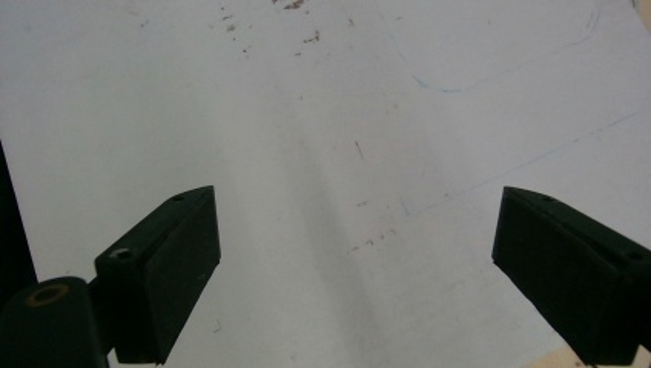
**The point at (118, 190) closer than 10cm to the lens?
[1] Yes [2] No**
[2]

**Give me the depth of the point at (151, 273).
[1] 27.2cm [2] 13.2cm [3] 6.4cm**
[3]

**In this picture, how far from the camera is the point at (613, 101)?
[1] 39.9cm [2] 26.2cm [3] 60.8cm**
[2]

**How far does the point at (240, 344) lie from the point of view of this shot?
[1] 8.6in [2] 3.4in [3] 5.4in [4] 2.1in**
[1]

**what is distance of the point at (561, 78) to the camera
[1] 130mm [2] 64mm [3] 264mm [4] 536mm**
[3]

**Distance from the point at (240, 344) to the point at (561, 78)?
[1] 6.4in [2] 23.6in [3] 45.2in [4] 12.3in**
[4]

